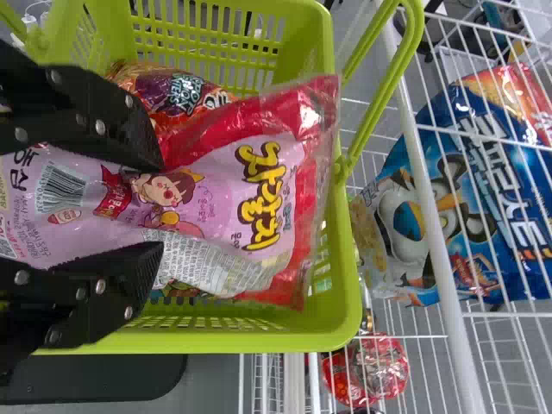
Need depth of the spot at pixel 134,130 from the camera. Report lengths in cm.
14.3 cm
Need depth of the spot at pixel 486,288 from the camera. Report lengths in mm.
377 mm
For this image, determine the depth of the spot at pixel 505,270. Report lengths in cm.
35.8 cm
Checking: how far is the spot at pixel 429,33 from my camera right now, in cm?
203.6 cm
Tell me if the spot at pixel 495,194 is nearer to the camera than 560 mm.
Yes
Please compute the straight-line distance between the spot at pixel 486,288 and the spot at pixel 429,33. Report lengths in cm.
212.0 cm
